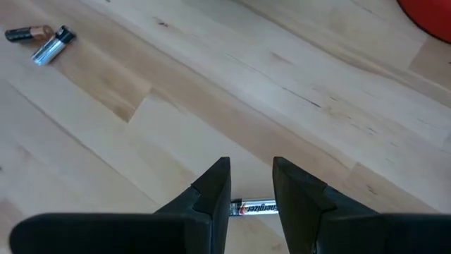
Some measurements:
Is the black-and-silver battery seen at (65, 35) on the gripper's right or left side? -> left
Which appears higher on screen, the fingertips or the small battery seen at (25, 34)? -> the small battery seen at (25, 34)
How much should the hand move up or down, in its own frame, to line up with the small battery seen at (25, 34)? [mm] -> up: 65
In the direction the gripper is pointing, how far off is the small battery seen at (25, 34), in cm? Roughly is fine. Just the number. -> 17
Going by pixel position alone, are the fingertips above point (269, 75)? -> no
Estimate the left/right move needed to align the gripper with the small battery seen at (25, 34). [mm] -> left: 227
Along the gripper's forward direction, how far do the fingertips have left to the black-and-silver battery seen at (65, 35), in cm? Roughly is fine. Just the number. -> 16
